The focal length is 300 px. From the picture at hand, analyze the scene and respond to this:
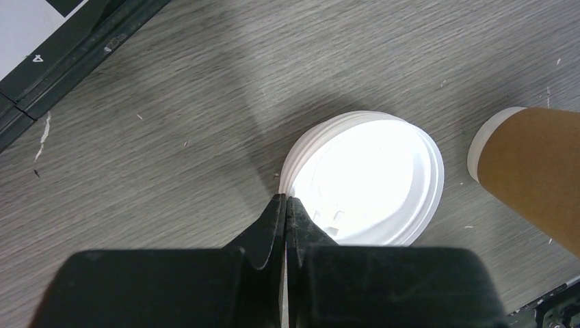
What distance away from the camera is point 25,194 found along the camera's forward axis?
14.1 cm

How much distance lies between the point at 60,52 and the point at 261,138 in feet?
0.303

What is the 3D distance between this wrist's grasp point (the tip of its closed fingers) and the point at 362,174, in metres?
0.047

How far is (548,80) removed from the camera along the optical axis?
20.6 cm

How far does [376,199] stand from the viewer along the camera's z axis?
17.4 centimetres

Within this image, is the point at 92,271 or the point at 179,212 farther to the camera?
the point at 179,212

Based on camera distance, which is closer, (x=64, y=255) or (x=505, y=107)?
(x=64, y=255)

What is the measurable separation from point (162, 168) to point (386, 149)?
12.0 cm

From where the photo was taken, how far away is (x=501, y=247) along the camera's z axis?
0.917ft

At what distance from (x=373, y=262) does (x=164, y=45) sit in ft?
0.440

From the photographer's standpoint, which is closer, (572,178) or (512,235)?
(572,178)

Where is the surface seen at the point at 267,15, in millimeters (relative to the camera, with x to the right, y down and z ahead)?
(-11, -71, 138)

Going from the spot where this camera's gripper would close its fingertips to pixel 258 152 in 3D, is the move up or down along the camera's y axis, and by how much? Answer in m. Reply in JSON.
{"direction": "up", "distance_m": 0.026}

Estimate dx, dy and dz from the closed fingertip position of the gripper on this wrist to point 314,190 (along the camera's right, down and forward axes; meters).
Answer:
(0.016, -0.005, 0.007)

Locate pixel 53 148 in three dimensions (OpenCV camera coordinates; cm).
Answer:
(-11.0, -0.8, 13.6)

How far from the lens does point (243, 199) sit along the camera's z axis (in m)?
0.177

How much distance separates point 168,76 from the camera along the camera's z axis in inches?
5.40

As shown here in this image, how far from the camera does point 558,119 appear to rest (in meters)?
0.170

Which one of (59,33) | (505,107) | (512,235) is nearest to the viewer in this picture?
(59,33)

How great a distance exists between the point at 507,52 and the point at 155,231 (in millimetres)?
243

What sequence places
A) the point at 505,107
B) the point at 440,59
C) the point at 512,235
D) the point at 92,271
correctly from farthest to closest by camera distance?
the point at 512,235 → the point at 505,107 → the point at 440,59 → the point at 92,271

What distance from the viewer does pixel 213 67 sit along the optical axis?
0.141 m

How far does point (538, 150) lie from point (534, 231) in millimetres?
169

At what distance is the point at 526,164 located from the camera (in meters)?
0.169

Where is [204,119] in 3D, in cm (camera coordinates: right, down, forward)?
(-4.3, -2.4, 15.0)

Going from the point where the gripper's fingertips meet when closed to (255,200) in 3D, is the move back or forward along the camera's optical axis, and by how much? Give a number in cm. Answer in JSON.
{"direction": "forward", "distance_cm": 3.0}

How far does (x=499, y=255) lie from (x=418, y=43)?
236 millimetres
